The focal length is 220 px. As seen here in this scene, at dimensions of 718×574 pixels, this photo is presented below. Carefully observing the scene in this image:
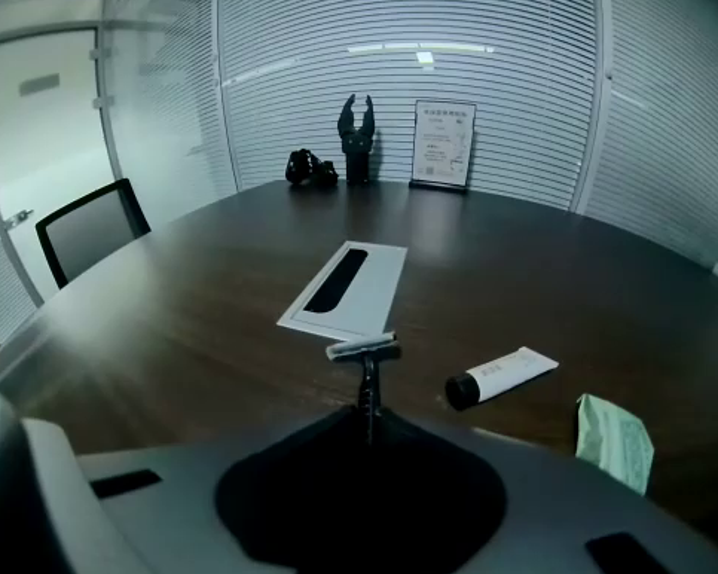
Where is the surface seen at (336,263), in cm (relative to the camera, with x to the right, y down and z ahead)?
(-2.5, -2.6, 24.8)

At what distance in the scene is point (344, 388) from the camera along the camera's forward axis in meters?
0.126

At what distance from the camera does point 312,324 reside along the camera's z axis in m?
0.171

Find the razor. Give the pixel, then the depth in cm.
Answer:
(366, 350), 14.6 cm

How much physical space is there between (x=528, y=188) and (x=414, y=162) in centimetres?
37.0

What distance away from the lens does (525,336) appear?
15.1 cm

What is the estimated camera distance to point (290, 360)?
14.3 centimetres

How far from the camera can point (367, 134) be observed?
1.850 feet

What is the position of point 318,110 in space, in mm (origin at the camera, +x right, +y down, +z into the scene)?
(-134, -588, 639)

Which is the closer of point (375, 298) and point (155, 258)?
point (375, 298)

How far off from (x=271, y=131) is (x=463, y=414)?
3.209 feet

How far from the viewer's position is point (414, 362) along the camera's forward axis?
140 mm

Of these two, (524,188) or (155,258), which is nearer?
(155,258)

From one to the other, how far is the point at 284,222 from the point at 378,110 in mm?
515

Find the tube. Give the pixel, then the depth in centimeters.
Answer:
(501,372), 11.2 centimeters

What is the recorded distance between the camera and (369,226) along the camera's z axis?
34.1cm

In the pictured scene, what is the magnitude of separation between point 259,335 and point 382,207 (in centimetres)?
35.0

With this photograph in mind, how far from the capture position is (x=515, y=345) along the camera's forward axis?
0.475ft
